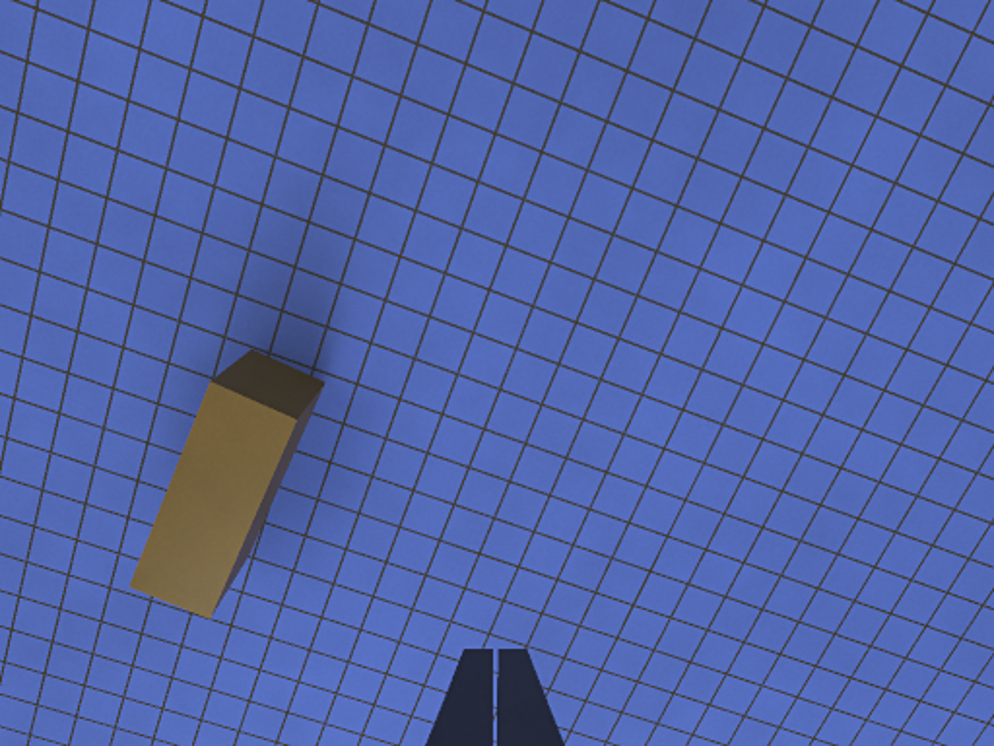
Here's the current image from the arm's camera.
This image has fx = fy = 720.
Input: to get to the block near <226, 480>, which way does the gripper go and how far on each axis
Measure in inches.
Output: left by 2.2, then up by 0.8, then forward by 1.4
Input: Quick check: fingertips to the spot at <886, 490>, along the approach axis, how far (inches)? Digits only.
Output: 2.5
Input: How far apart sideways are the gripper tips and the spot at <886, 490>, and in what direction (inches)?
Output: right by 3.8
